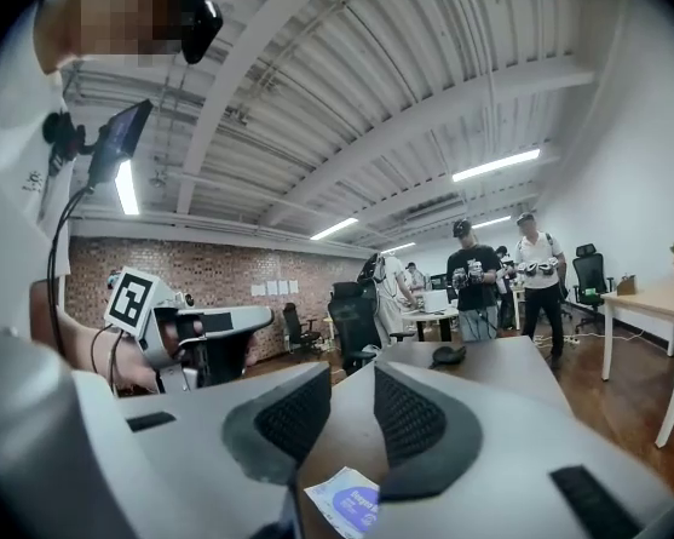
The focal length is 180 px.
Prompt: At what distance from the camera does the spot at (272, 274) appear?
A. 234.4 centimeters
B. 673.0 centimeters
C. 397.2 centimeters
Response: C.

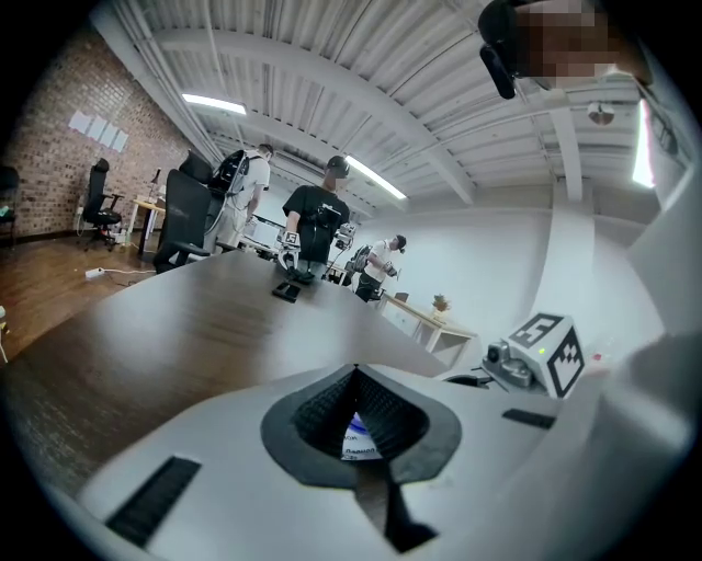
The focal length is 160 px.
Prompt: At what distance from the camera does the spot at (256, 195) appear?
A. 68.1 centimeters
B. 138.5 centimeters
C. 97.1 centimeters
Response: B.

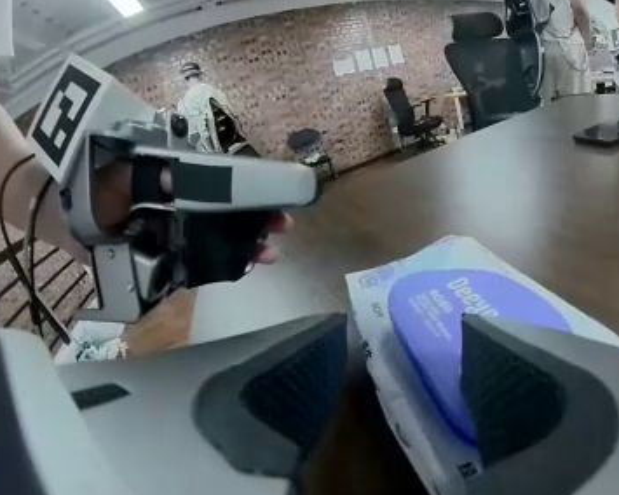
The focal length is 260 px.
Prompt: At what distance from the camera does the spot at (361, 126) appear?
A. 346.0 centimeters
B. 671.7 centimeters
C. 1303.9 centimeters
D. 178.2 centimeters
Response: A.

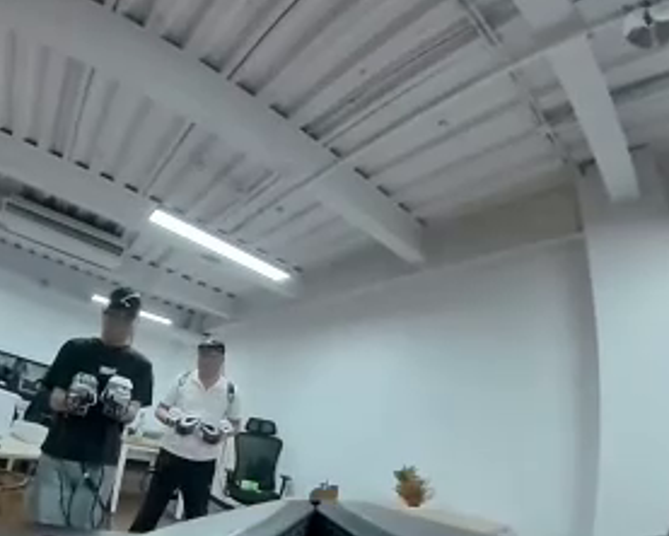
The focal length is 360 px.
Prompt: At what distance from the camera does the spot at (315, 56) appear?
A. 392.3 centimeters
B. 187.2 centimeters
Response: B.

